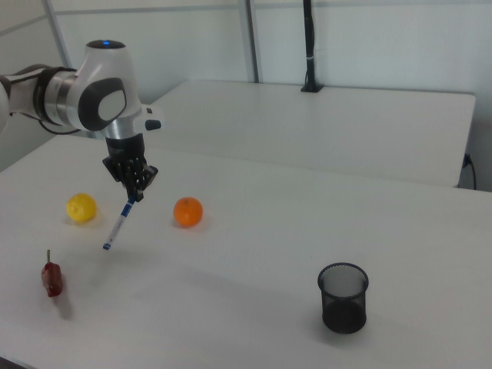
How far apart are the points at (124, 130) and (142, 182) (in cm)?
13.9
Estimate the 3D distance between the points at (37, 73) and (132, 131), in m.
0.199
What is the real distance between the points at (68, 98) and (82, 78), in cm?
4.4
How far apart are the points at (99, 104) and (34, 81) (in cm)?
12.8
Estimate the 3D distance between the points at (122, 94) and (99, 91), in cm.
5.6
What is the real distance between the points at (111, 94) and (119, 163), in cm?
21.8
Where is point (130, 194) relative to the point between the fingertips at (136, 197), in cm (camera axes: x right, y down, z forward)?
-1.2, -0.9, -1.0
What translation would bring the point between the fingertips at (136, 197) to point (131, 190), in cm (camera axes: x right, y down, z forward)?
-0.9, -1.8, -0.8
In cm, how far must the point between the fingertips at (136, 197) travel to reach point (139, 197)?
2.2
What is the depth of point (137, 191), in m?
1.048
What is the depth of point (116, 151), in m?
0.959
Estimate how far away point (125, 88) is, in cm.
87.9
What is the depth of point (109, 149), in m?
0.967
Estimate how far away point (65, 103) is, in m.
0.799
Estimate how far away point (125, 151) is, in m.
0.959
